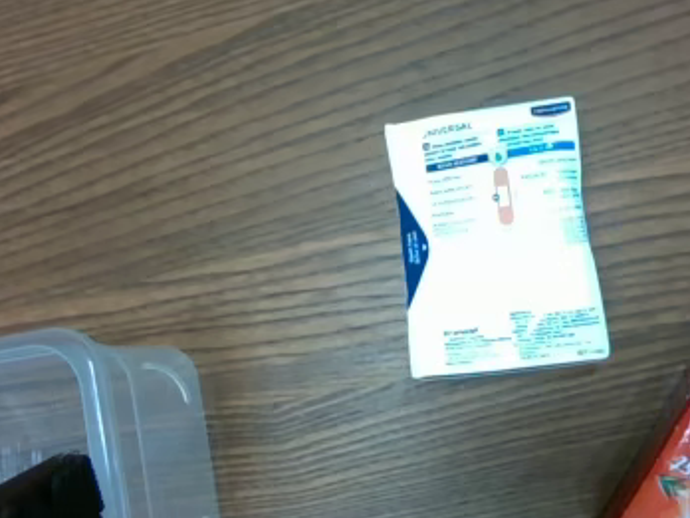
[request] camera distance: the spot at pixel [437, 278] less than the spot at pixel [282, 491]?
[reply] Yes.
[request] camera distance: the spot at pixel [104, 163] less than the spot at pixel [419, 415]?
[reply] No.
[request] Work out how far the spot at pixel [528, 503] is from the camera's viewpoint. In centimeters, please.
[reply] 28.3cm.
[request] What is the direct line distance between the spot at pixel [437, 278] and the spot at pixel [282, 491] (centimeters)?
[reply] 13.1cm.
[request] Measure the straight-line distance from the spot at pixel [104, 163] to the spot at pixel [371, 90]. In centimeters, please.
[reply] 14.7cm.
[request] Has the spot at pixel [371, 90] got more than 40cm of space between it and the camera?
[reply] No.
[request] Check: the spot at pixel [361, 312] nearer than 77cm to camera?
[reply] Yes.
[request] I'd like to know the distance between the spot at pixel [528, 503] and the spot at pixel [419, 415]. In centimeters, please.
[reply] 6.2cm.
